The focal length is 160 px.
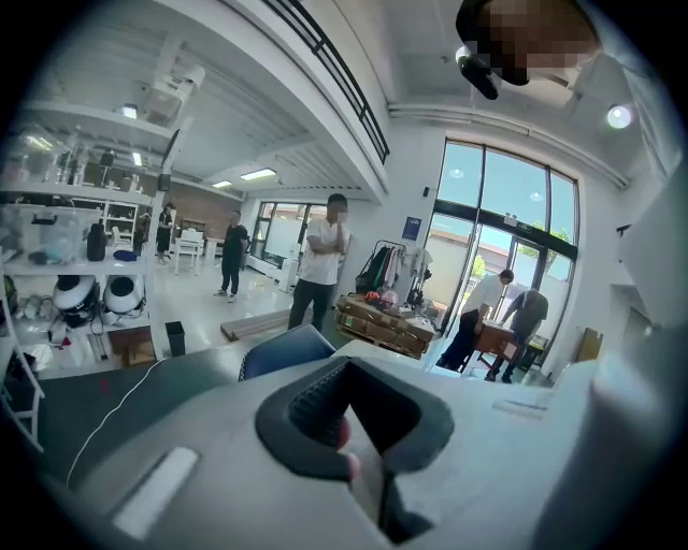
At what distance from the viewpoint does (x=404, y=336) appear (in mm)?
1840

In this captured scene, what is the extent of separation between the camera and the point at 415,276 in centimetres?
264.8

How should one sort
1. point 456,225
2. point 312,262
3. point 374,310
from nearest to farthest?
point 312,262 < point 374,310 < point 456,225

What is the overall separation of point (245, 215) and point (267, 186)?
1.533m

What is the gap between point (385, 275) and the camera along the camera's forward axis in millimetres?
2609

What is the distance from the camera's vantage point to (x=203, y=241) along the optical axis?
13.883 ft

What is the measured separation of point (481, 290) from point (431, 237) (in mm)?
1727

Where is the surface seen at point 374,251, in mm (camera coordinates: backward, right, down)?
(-2972, 537, -495)

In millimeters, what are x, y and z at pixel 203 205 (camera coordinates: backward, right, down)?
(-3875, -4441, -2283)

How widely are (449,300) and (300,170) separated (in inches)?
155.56

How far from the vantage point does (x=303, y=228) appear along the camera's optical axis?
14.178ft

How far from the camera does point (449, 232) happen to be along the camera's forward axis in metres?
2.812

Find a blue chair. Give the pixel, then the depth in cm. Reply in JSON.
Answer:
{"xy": [286, 348], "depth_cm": 40.6}

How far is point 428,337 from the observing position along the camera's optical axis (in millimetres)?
1750

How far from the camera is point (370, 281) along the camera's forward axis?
2807 millimetres

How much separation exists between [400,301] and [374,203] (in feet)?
6.730

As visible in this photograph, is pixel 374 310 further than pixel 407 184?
No
